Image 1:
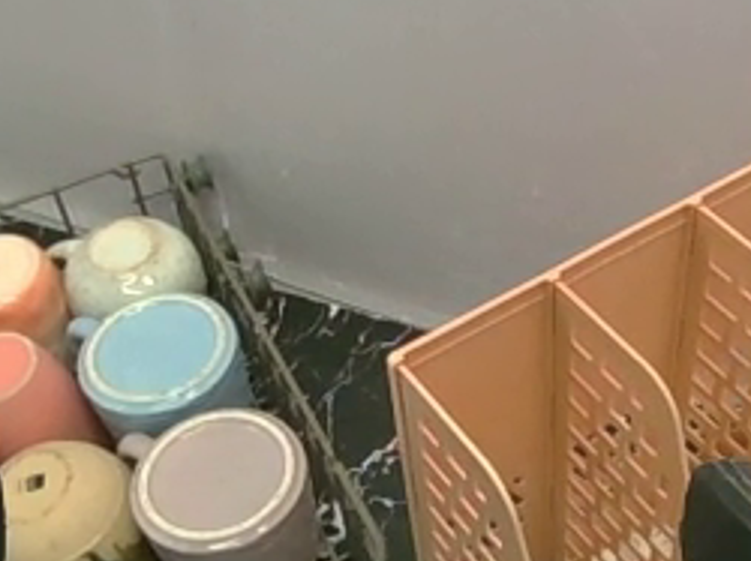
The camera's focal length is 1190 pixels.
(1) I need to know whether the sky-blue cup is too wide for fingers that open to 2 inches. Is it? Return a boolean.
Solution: true
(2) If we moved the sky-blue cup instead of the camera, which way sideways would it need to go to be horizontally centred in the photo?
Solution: right
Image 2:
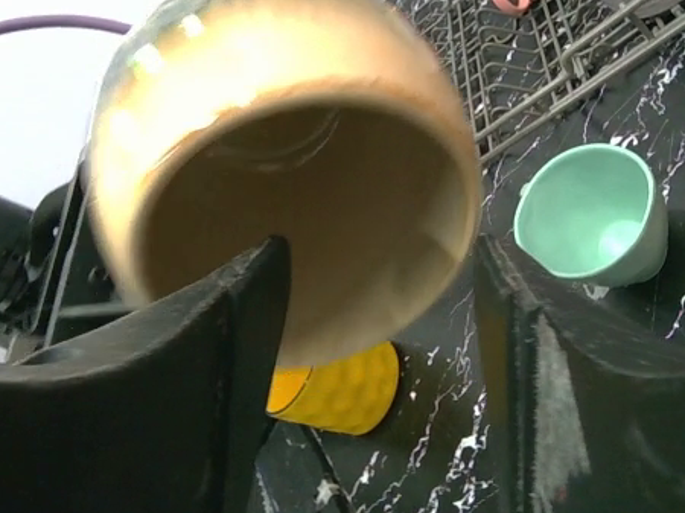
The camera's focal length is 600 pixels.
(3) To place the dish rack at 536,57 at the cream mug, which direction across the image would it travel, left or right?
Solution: left
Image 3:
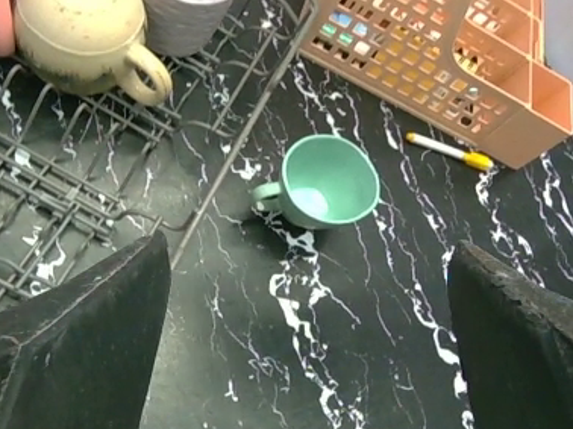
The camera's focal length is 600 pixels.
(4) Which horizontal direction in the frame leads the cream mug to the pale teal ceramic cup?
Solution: right
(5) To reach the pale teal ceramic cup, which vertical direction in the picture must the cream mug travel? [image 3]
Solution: down
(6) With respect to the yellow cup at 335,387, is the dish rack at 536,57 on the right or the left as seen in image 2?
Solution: right
